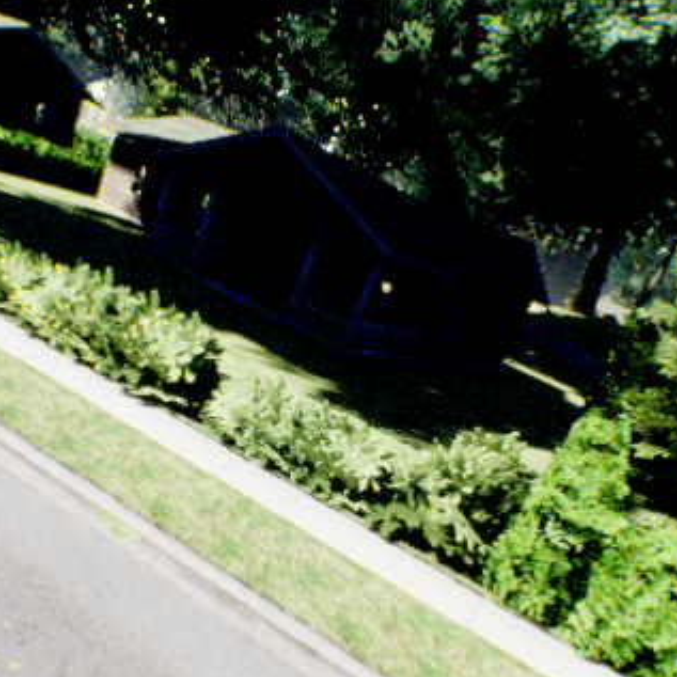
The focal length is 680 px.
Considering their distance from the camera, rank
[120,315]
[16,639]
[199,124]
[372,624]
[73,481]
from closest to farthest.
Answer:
[16,639] < [372,624] < [73,481] < [120,315] < [199,124]

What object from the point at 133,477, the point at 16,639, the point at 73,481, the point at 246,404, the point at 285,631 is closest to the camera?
the point at 16,639

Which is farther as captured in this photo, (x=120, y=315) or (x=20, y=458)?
(x=120, y=315)

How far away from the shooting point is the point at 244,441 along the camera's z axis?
10.8 meters

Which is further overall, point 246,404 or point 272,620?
point 246,404

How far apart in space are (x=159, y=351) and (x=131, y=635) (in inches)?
251

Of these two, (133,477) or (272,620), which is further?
(133,477)

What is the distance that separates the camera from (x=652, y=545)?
8807 millimetres

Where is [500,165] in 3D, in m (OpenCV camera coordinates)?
(8.06, -8.36, 37.19)

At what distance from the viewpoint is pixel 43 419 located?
9027 mm

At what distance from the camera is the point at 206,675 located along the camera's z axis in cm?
559

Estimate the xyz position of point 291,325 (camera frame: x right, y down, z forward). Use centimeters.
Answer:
(-167, -25, 2341)

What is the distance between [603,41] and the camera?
102ft

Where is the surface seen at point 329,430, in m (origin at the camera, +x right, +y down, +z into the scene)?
(-0.17, 1.57, 11.09)

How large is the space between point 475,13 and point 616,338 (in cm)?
3414

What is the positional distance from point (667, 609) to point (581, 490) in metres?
2.46

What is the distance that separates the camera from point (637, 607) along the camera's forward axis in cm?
837

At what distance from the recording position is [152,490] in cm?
830

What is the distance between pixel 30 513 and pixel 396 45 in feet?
104

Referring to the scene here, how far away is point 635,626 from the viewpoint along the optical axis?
26.9 feet

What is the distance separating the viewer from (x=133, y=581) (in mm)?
6499

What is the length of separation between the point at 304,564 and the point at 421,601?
1596 mm

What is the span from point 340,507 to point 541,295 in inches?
1022
